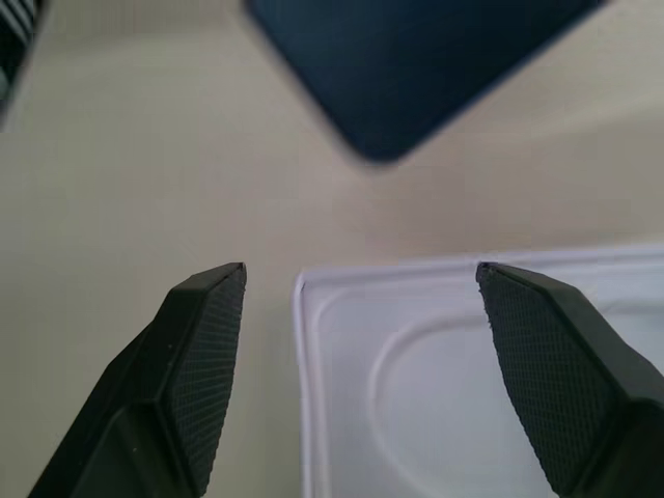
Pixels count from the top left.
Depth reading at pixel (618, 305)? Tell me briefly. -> 0.133 m.
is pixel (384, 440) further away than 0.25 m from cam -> No.
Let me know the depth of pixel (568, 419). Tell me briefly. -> Maybe 0.065 m.
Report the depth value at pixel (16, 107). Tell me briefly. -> That's 0.195 m.
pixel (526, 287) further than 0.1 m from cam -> No.
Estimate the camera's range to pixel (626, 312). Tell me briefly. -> Roughly 0.132 m from the viewpoint.
